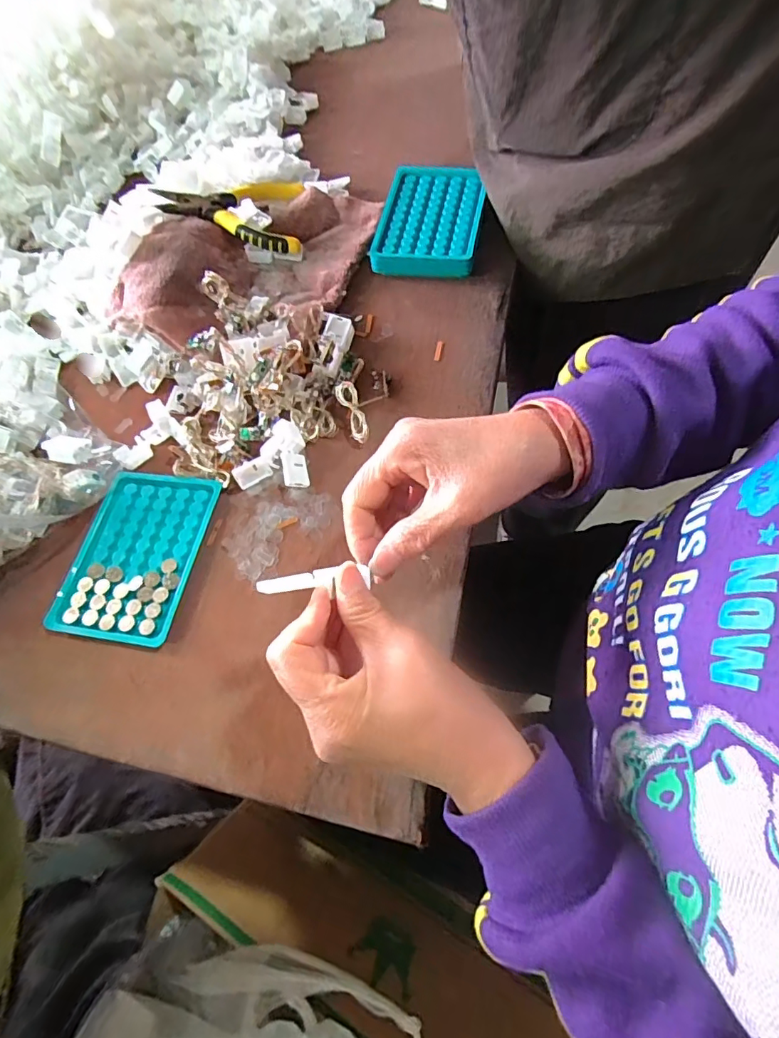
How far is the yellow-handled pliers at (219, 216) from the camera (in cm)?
50.9
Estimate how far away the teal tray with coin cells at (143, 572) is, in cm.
37.9
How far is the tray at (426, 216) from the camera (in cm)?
48.9
